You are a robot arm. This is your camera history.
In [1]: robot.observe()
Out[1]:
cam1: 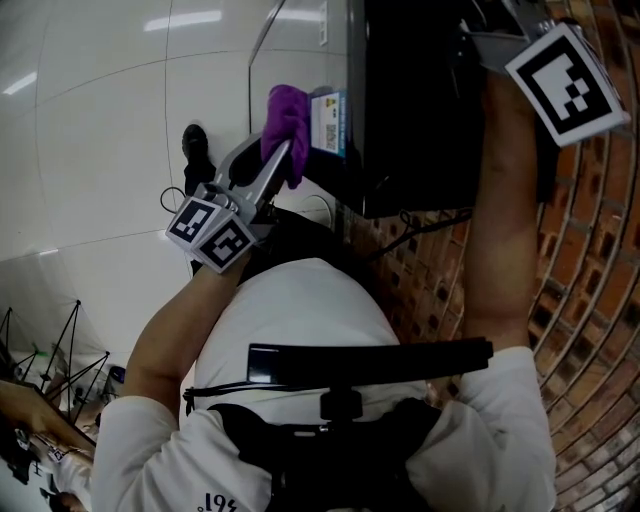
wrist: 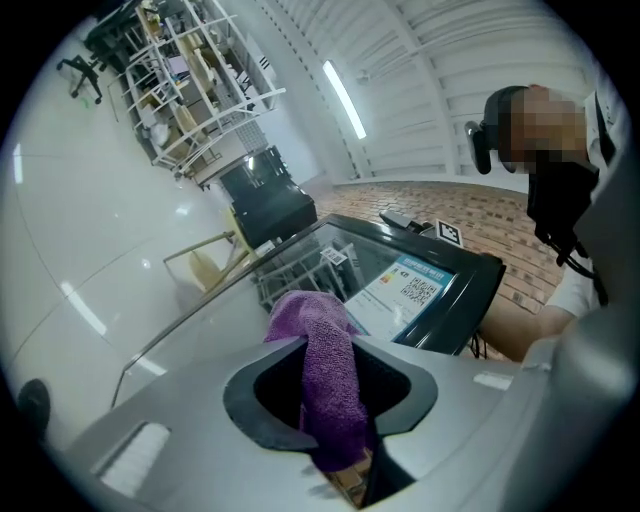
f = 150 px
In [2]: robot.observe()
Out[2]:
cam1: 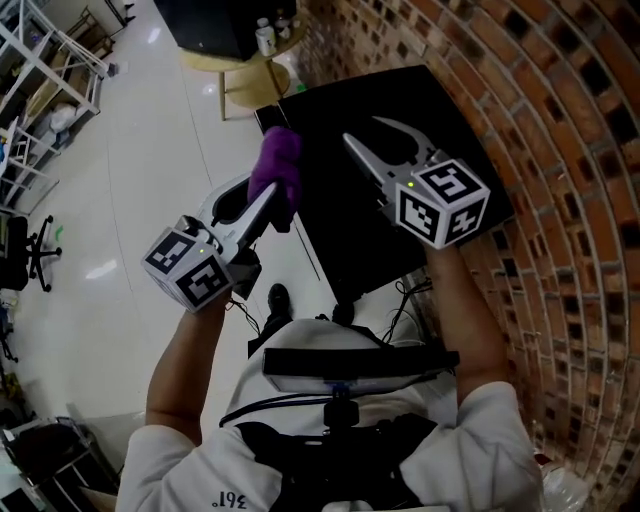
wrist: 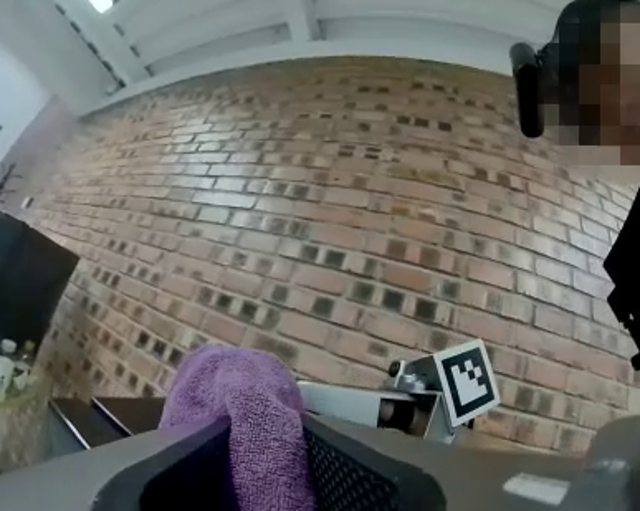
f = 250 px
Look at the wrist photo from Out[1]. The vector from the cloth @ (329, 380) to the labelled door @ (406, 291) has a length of 11.3 centimetres.
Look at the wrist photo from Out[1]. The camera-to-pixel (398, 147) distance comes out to 176.8 centimetres.
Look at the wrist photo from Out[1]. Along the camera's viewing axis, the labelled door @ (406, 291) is 14.3 centimetres out.
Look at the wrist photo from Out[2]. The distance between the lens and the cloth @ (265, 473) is 7.3 centimetres.
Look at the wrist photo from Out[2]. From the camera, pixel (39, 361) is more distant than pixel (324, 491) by 46.8 centimetres.
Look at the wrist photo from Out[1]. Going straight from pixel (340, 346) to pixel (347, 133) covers 317.8 centimetres.
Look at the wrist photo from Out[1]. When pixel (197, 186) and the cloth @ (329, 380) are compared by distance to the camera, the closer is the cloth @ (329, 380).
